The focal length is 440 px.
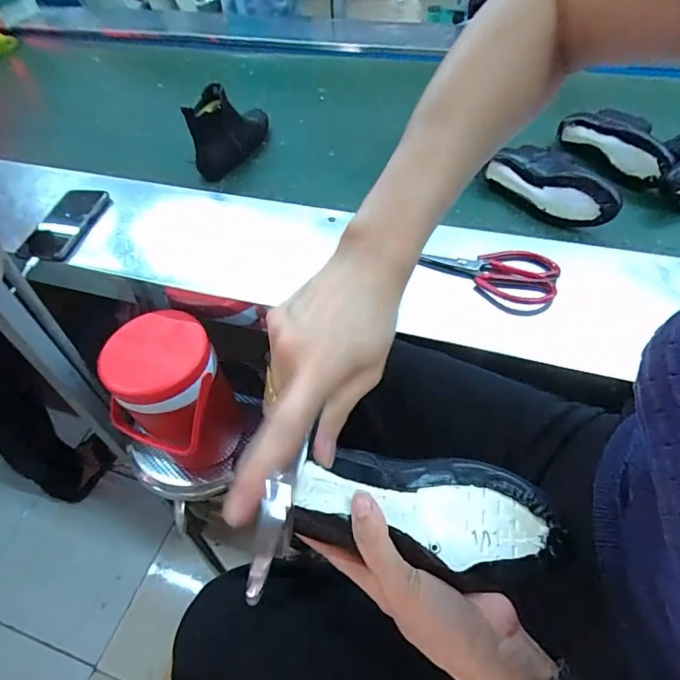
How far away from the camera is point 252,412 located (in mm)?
908

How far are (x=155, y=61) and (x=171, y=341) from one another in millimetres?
1123

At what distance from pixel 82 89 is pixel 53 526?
1222 mm

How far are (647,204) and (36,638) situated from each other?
1.55 meters

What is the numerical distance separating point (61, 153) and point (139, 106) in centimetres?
24.1

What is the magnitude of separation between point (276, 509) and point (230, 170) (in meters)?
0.78

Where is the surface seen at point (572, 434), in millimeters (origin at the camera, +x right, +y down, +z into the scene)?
(236, 96, 450)

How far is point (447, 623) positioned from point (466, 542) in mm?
49

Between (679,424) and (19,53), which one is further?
(19,53)

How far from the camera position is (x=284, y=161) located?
0.90m

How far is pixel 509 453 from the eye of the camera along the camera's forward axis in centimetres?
44.8

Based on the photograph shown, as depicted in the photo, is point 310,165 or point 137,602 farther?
point 137,602

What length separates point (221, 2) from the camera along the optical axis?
165.5 centimetres

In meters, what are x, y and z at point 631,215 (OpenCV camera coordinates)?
(0.475, -0.203, 0.721)

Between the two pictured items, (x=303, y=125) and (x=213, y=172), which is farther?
(x=303, y=125)

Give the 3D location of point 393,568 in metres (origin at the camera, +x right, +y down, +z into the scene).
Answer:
(0.032, 0.137, 0.265)

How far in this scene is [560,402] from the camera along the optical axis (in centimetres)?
48.2

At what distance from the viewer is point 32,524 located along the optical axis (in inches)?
45.98

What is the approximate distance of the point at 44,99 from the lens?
4.243 feet

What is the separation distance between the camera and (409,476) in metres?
0.31

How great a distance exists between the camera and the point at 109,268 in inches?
25.81

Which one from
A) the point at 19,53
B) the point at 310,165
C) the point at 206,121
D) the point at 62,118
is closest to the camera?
the point at 206,121

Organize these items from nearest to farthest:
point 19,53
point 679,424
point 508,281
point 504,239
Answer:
point 679,424
point 508,281
point 504,239
point 19,53
